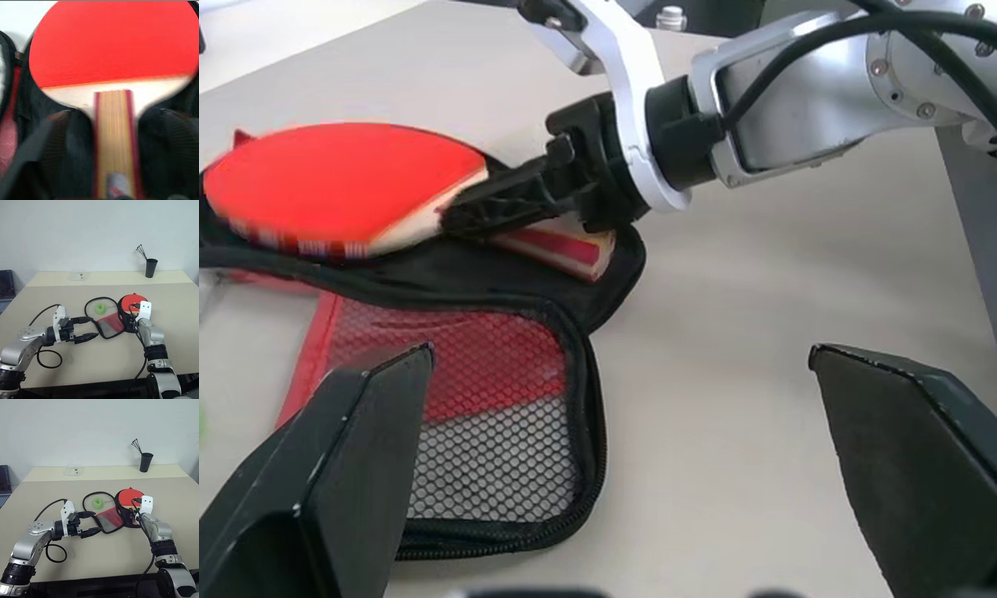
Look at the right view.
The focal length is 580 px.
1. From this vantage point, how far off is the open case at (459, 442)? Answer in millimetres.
It's about 207 mm away.
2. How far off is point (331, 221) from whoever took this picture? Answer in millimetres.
Somewhere near 285 mm.
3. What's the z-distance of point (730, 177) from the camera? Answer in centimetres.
25.7 cm, roughly.
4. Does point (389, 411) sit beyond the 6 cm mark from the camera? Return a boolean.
True
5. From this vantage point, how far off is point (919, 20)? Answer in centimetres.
That's 19.1 cm.
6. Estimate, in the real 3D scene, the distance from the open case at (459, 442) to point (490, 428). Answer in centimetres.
Approximately 1.3 cm.
